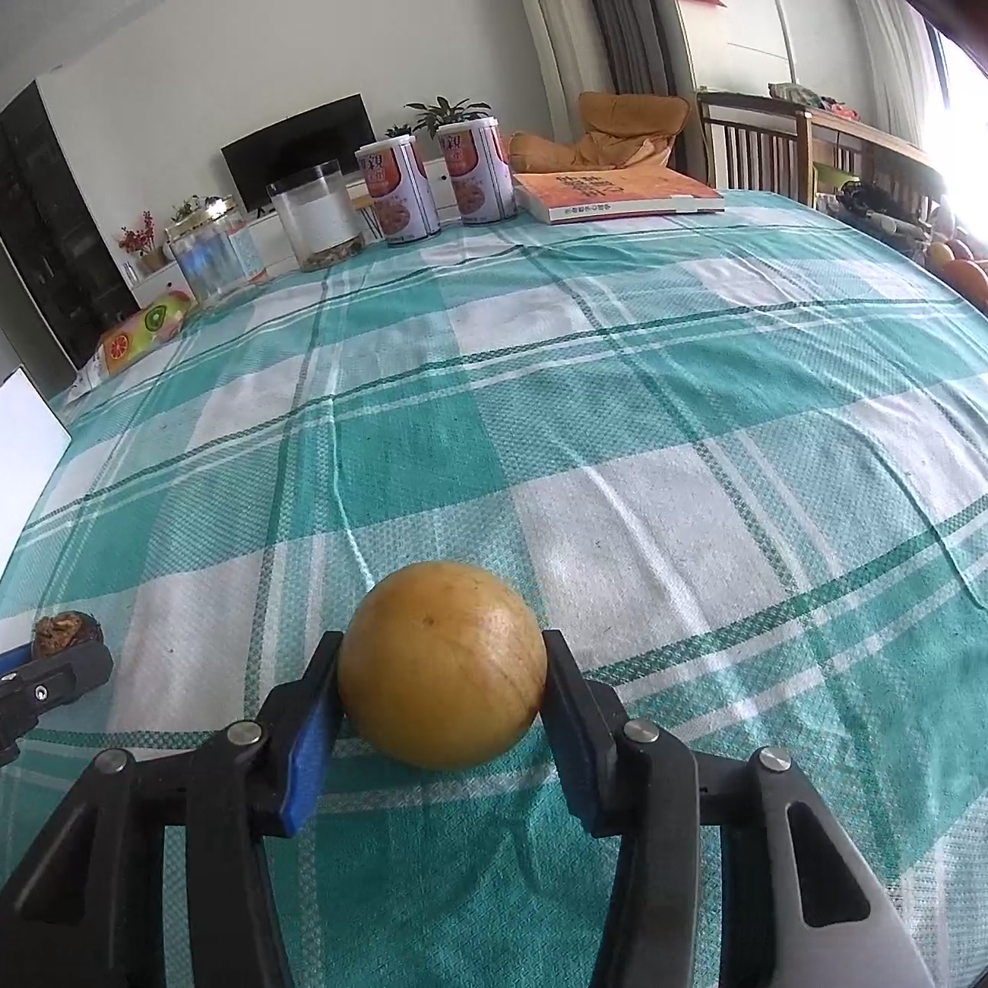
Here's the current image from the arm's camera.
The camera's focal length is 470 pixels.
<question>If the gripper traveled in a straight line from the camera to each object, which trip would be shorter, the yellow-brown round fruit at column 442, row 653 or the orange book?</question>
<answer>the yellow-brown round fruit</answer>
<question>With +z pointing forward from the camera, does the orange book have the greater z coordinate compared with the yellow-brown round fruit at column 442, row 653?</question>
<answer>yes</answer>
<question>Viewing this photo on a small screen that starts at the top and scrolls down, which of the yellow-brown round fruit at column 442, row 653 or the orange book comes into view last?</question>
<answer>the yellow-brown round fruit</answer>
